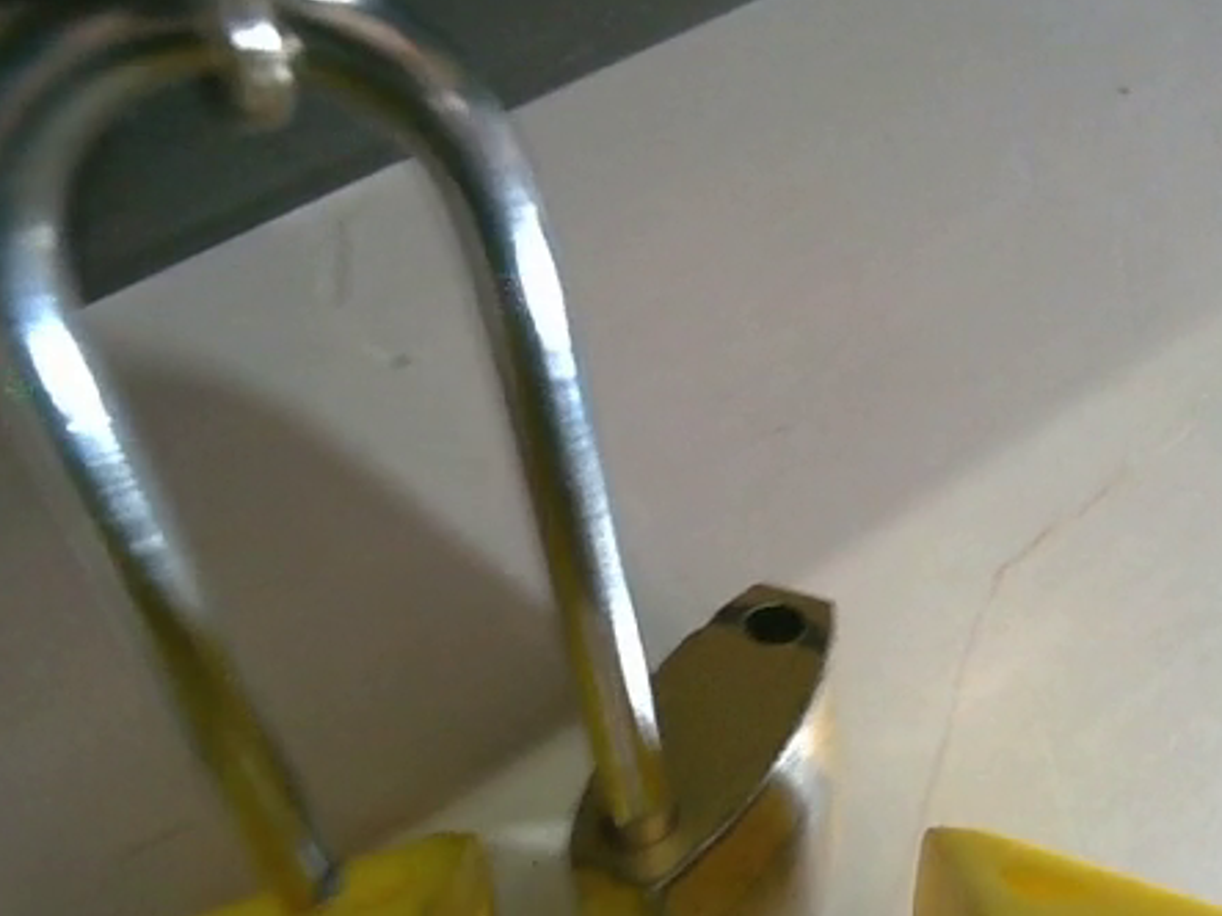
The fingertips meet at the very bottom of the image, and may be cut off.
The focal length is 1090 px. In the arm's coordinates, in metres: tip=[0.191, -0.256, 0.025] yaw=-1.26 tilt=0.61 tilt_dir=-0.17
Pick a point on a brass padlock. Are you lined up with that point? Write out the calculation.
Brass padlock: pixel (710, 845)
Spot straight below the gripper: (703, 882)
Offset right in the image: about -0.006 m
Offset up in the image: about 0.009 m
Image right, in the arm's axes = (cos(yaw), sin(yaw)) = (cos(-1.26), sin(-1.26)) = (0.306, -0.952)
Image up, in the arm's axes = (-sin(yaw), cos(yaw)) = (0.952, 0.306)
Move = offset right * image right + offset up * image up = -0.006 * (0.306, -0.952) + 0.009 * (0.952, 0.306) = (0.007, 0.008) m
New position = tip + move = (0.191, -0.256) + (0.007, 0.008) = (0.198, -0.248) m
Distance to move = sqrt(0.007^2 + 0.008^2) = 0.011 m
Lined up (within 0.02 m)? 0.011 < 0.02, so yes
